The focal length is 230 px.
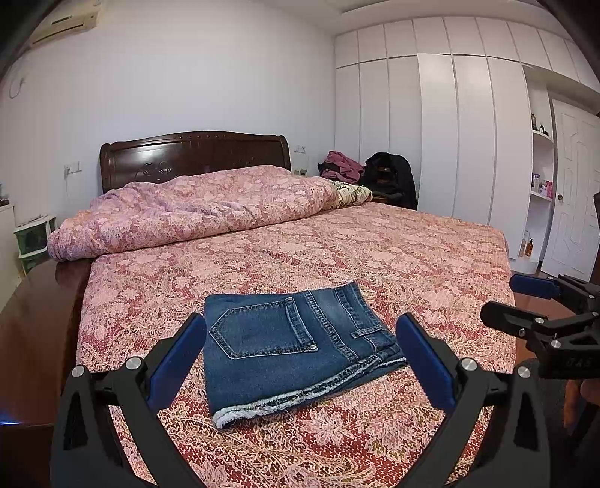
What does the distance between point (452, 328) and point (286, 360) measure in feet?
0.977

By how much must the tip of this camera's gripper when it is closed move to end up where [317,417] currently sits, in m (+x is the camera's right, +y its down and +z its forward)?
(0.021, 0.148, 0.076)

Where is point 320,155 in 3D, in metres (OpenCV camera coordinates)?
(0.261, -1.177, 2.669)

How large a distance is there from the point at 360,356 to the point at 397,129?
99.98 inches

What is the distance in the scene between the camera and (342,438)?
0.177 meters

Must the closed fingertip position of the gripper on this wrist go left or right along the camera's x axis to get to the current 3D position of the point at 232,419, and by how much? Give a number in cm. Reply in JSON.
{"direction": "left", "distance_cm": 6.8}

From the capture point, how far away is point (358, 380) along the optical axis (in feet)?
0.811

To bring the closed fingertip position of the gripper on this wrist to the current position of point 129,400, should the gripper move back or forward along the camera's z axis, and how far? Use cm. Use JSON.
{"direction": "back", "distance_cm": 8.5}

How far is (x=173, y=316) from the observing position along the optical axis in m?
0.373

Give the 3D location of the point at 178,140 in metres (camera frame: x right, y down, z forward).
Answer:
(-1.001, -0.917, 1.561)

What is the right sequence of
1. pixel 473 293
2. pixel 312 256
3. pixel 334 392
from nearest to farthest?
pixel 334 392 < pixel 473 293 < pixel 312 256

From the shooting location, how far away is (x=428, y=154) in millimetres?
1893

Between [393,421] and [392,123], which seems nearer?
[393,421]

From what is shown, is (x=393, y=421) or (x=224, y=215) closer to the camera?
(x=393, y=421)

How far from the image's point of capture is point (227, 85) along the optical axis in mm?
1698

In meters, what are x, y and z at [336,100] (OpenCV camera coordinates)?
(0.487, -1.965, 2.523)

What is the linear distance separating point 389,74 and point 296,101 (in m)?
1.144

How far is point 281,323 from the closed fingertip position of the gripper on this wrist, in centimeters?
22.5

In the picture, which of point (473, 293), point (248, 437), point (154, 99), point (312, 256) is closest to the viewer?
point (248, 437)

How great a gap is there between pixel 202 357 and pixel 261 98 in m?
2.406

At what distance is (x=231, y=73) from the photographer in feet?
5.471

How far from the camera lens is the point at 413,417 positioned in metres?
0.184

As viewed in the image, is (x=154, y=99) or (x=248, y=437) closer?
(x=248, y=437)

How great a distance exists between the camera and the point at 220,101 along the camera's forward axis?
1.720 meters

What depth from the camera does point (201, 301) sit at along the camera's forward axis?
1.404ft

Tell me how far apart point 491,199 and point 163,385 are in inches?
95.33

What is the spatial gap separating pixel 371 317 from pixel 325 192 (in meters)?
0.934
